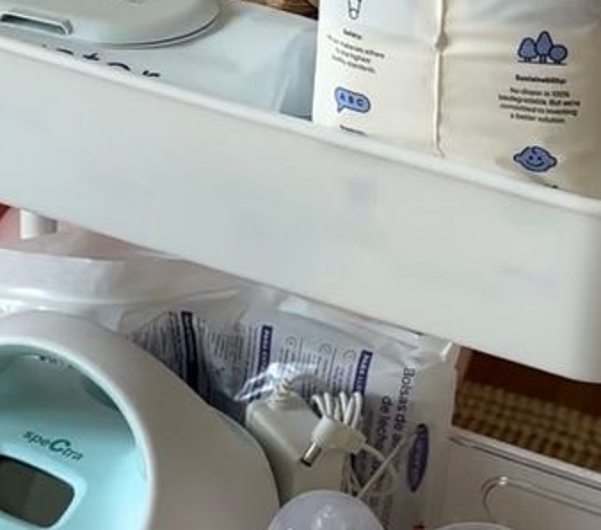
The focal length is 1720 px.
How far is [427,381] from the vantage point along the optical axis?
87 centimetres

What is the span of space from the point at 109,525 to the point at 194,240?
214 mm

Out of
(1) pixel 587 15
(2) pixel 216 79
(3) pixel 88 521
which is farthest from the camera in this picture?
(3) pixel 88 521

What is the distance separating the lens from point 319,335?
2.88ft

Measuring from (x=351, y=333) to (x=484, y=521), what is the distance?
14 centimetres

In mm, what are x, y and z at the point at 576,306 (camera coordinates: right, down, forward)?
(87, 13, 552)

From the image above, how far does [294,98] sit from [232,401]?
30 centimetres

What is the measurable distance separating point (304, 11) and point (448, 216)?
16 centimetres

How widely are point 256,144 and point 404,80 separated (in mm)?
60

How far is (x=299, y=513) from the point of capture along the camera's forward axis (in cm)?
75

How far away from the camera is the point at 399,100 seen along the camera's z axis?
56cm

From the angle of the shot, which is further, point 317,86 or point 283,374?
point 283,374

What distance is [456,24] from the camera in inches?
21.1

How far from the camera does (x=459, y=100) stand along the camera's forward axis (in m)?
0.55

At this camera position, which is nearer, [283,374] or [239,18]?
[239,18]

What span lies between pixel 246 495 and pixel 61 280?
6.2 inches

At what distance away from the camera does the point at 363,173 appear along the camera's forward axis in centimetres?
57

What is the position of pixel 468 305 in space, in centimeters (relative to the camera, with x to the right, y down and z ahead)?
(6, 1, 57)

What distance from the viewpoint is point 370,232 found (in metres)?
0.58

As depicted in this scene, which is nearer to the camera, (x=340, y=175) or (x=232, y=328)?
(x=340, y=175)

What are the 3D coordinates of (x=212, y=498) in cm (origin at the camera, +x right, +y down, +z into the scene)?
(-4, 11, 80)

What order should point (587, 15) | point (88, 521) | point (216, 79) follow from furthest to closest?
point (88, 521) → point (216, 79) → point (587, 15)

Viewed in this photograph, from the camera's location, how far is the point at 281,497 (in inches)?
34.0
